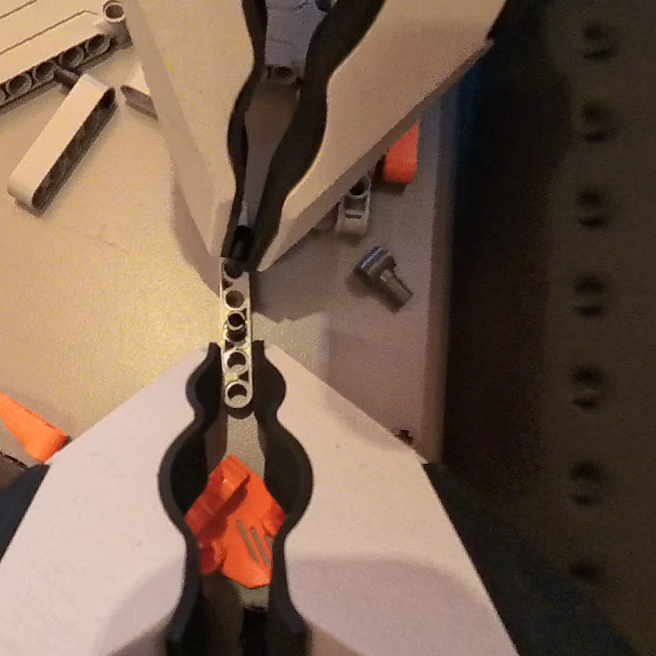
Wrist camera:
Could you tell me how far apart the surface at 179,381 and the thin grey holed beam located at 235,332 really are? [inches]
About 1.5 inches.
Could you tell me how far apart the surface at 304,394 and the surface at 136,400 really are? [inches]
About 1.2 inches.
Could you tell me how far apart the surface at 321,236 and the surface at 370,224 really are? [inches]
About 0.5 inches.
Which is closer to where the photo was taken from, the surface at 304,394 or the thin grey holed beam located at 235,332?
The nearer one is the surface at 304,394.
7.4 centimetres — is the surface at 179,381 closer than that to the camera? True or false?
false
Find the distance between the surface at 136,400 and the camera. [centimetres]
It's roughly 10.5 centimetres from the lens.
